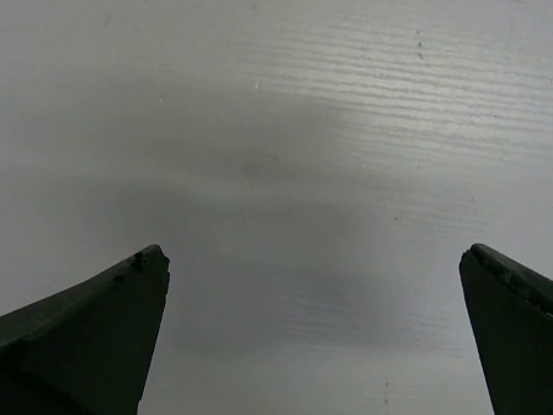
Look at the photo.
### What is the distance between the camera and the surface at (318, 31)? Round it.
Maybe 21 centimetres.

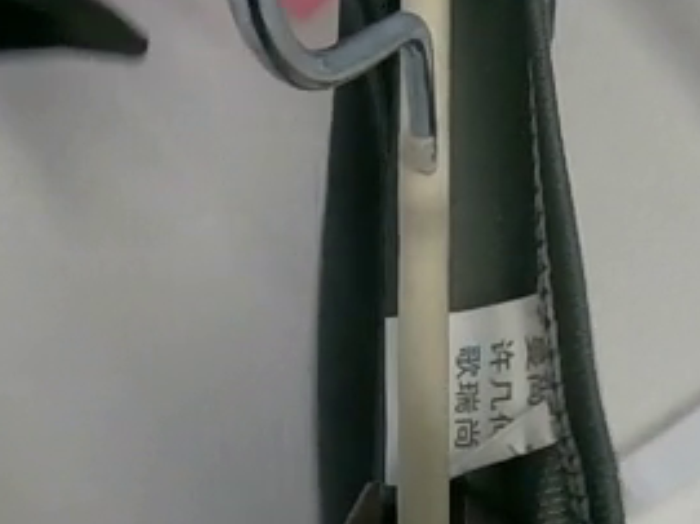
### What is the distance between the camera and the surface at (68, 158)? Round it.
Maybe 63 centimetres.

